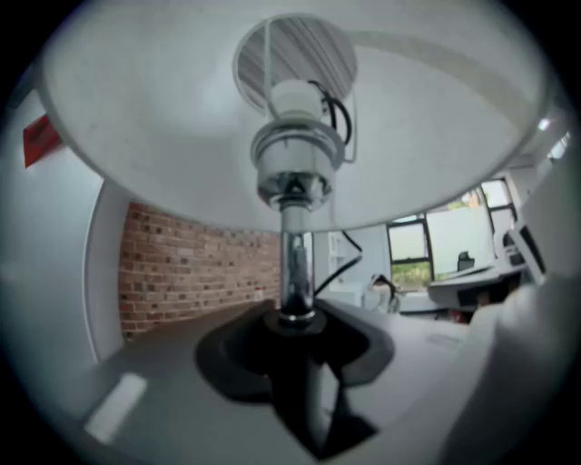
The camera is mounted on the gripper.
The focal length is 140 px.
How far away does the point at 188,281 sit from the point where this was shot?

roughly 29.3 inches

how far is it the point at 293,242 to the point at 235,244

roughly 43.7 inches

If you measured straight from the point at 188,281 to the point at 184,256 with a ruler, what would you get?

roughly 6.7 inches

How far would I have to move to get from the point at 382,258 to the point at 224,299 in a straight line?

roughly 109.7 inches

depth of the point at 382,258

roughly 95.7 inches

Tell me the distance from the viewpoint to the point at 224,299.

roughly 36.6 inches

From this vantage point, how far off is the point at 293,242?

roughly 3.5 inches

What distance is the point at 235,244 from the camera at?

roughly 42.9 inches

